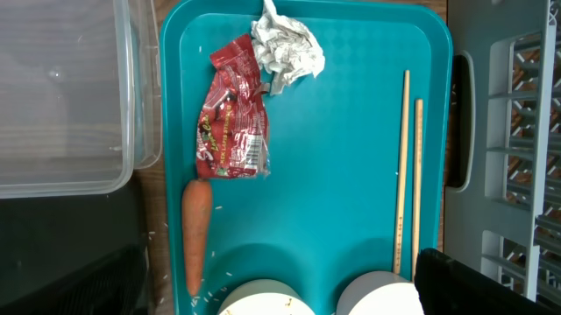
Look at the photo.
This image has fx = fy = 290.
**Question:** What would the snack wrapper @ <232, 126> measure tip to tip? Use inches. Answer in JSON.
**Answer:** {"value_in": 5.2}

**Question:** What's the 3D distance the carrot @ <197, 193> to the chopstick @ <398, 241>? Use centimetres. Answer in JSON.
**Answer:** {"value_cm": 24.2}

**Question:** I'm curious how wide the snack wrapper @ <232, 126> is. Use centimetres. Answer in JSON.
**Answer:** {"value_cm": 5.8}

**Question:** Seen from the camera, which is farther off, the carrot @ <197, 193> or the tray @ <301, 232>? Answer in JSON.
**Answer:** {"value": "tray"}

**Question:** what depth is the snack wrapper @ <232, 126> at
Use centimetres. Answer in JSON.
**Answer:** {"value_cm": 27.8}

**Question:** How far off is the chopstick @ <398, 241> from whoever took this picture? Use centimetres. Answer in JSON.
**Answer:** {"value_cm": 34.3}

